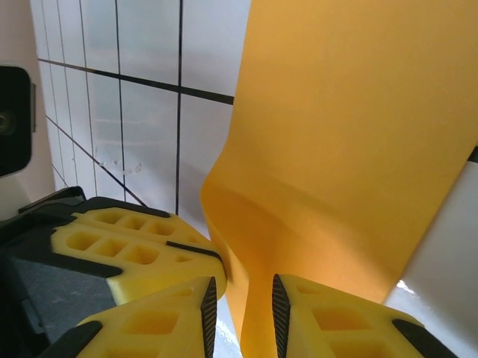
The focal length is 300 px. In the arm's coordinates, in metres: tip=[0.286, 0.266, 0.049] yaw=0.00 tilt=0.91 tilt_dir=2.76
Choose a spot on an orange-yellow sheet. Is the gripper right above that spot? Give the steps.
Orange-yellow sheet: pixel (351, 142)
Where the gripper would land: (319, 256)
Error right in the image ≈ 0.013 m
Error up in the image ≈ 0.045 m
Image right, in the arm's axes = (cos(yaw), sin(yaw)) = (cos(0.00), sin(0.00)) = (1.000, 0.000)
Image up, in the arm's axes = (-sin(yaw), cos(yaw)) = (0.000, 1.000)
Move = error right × image right + error up × image up = 0.013 × (1.000, 0.000) + 0.045 × (0.000, 1.000) = (0.013, 0.045) m
Goal = tip + move = (0.286, 0.266) + (0.013, 0.045) = (0.299, 0.311) m
Distance to move = √(0.013² + 0.045²) = 0.047 m
Lined up (within 0.02 m)? 0.047 ≥ 0.02, so no
